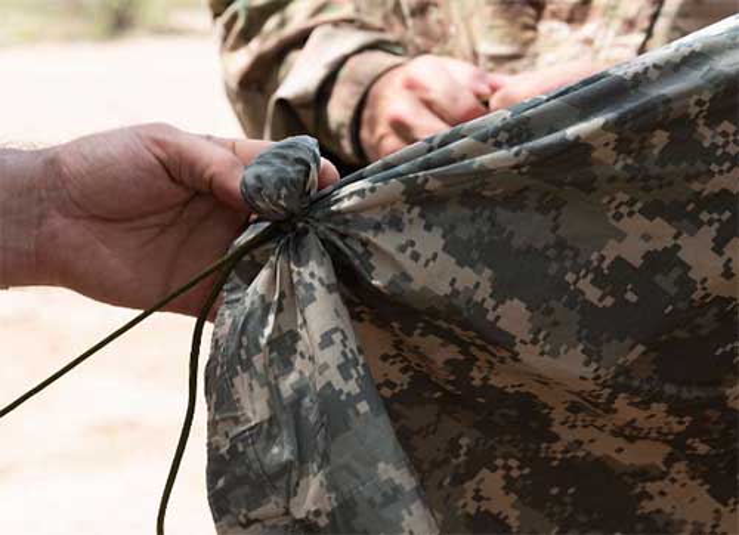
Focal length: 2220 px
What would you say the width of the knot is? 0.05 metres
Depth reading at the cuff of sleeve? 1.88 metres
